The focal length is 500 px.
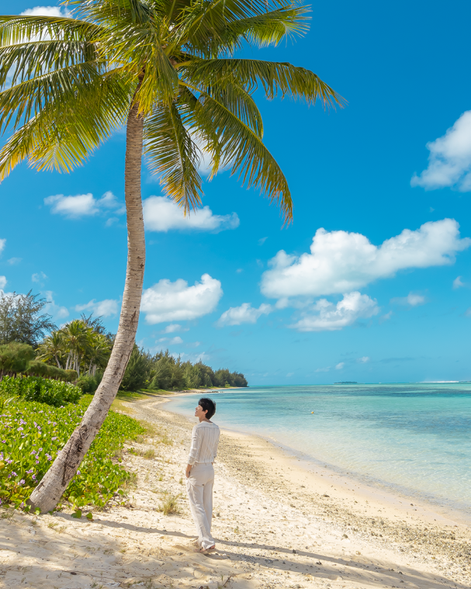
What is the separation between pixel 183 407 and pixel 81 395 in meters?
25.2

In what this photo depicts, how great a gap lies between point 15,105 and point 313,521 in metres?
8.21

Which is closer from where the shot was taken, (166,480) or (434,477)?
(166,480)

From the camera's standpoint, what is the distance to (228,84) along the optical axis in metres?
7.72

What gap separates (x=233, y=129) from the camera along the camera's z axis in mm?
7954

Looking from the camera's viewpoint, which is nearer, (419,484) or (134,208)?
(134,208)

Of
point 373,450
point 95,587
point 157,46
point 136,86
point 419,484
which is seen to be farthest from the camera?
point 373,450

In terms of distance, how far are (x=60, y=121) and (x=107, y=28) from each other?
5.21 ft

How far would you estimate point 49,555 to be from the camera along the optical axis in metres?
5.32

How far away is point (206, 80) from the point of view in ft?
25.2

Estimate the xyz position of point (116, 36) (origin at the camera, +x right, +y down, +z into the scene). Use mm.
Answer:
(-1604, -3488, 6413)

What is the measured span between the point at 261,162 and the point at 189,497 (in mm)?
4992

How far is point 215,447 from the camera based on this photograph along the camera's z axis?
6265mm

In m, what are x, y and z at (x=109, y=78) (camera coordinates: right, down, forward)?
(-1.99, -3.44, 7.62)

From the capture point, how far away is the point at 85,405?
20256 mm

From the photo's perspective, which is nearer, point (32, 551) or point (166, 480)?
point (32, 551)

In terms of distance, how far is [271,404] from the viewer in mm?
58767

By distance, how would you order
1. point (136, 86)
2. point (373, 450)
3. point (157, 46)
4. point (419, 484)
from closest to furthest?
point (157, 46) < point (136, 86) < point (419, 484) < point (373, 450)

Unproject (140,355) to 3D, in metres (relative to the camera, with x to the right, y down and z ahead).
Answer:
(-11.73, 7.26, 64.94)

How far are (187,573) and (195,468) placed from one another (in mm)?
1064

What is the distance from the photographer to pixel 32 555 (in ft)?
17.1

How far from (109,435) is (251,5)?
10.7 m

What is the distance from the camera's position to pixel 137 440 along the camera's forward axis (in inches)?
632
